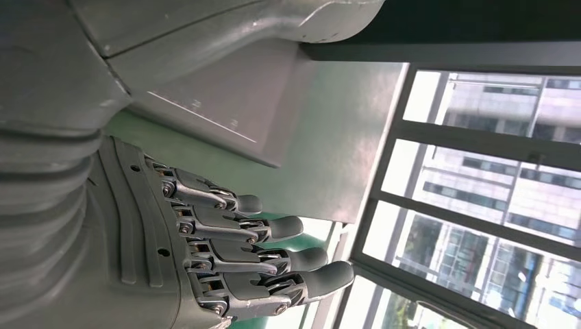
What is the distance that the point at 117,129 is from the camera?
242 millimetres

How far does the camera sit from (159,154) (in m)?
0.271
